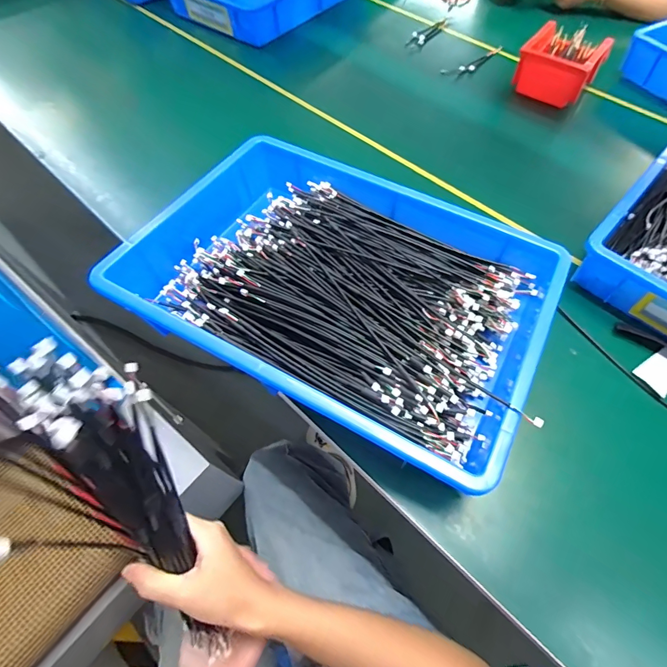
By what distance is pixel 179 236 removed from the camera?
496mm

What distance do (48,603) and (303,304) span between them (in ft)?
1.526

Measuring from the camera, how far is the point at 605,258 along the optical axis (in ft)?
1.329

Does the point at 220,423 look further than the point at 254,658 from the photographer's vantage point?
Yes

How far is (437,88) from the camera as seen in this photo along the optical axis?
2.586ft

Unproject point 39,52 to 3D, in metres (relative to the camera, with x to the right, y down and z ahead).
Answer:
(-0.738, -0.718, 1.035)

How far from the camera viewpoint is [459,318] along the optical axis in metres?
0.403

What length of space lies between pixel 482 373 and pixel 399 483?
0.142 m

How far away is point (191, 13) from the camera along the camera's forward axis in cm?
84.1

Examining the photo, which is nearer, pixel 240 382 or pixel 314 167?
pixel 314 167

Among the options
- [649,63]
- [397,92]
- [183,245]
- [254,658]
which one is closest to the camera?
[254,658]

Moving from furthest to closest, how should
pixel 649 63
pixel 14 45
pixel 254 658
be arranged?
pixel 14 45
pixel 649 63
pixel 254 658

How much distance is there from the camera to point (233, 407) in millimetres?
1306

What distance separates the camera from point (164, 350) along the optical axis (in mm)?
1370

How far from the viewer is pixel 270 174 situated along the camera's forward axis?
57.1cm

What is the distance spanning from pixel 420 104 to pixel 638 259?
0.623 meters

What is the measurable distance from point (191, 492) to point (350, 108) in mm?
885

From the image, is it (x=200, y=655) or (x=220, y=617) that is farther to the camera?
(x=200, y=655)

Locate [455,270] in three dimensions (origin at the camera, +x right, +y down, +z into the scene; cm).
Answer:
(14.4, -7.4, 43.1)

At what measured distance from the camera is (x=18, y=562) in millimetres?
509

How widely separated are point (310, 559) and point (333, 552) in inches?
1.38

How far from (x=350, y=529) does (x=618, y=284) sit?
48.0cm

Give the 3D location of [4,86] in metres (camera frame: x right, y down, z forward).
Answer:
(-0.851, -0.651, 1.078)
